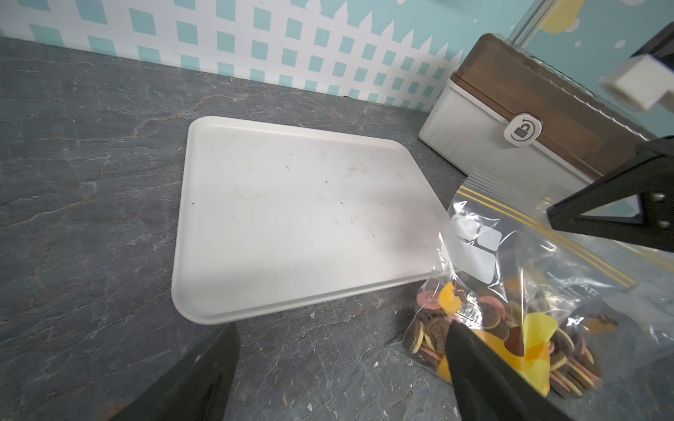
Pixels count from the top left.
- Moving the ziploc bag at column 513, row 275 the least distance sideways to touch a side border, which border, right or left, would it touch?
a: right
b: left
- a
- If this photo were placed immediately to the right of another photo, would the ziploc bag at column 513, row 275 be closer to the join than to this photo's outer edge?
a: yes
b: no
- b
